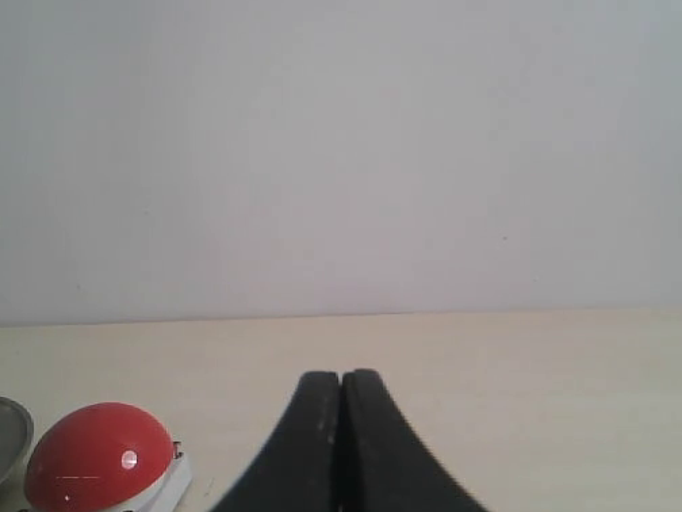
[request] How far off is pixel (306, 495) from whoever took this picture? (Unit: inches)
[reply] 3.1 in.
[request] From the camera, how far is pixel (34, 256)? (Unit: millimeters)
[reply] 710 mm.
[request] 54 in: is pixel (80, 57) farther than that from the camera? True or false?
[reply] False.
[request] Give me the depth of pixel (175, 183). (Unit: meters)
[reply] 0.672 m.
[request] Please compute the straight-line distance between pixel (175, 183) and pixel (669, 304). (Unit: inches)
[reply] 20.4 in.
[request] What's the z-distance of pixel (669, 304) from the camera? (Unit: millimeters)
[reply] 695 mm.
